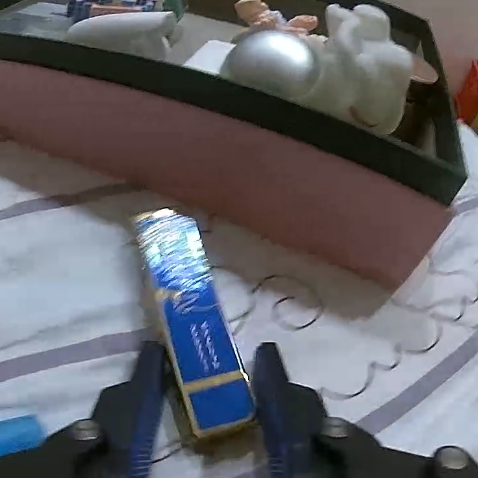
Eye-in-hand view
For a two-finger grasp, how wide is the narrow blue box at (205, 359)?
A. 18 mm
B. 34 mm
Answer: A.
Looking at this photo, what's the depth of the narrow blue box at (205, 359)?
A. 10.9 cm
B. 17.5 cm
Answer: A.
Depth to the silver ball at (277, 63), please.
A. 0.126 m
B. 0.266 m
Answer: A.
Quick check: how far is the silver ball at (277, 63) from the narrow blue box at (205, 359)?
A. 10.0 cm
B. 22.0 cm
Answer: A.
